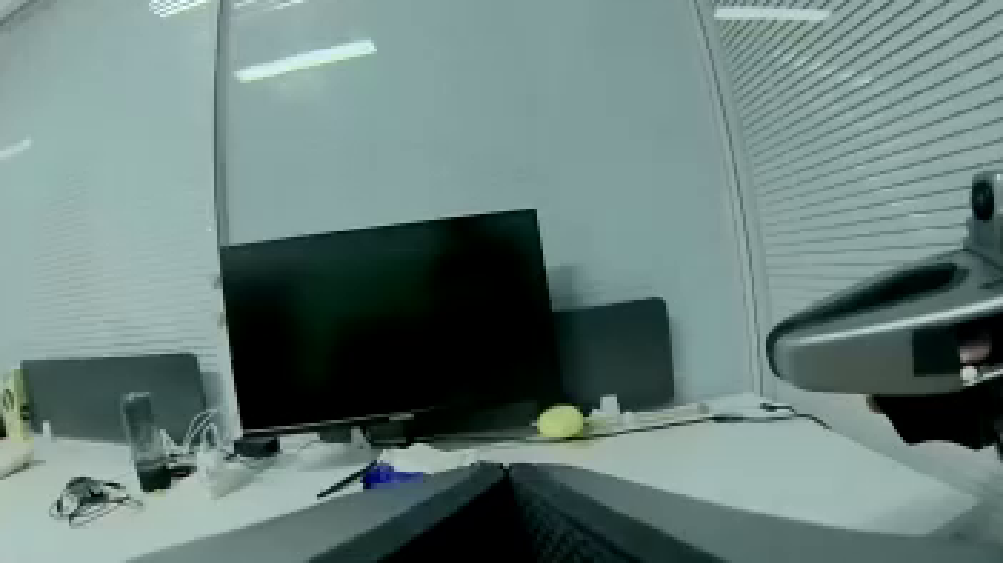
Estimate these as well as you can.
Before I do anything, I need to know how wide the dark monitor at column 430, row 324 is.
Around 34.8 centimetres, I'd say.
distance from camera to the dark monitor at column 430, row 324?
It's about 78.5 centimetres away.
